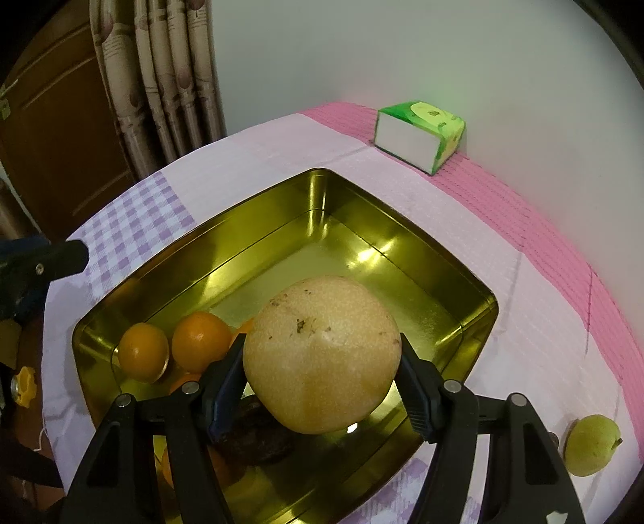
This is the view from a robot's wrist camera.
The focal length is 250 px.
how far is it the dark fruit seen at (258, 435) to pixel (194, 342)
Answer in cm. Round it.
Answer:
Roughly 6 cm in a straight line.
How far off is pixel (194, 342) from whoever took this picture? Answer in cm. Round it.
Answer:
I'd say 12 cm.
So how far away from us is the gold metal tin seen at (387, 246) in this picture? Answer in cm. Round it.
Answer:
Depth: 19 cm.
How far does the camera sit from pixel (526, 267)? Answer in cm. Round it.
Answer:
Approximately 21 cm.
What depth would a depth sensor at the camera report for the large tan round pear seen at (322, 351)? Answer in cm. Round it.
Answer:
It's 8 cm away.
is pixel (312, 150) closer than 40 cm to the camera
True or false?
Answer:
true
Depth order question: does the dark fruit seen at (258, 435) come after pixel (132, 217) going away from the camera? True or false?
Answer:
false
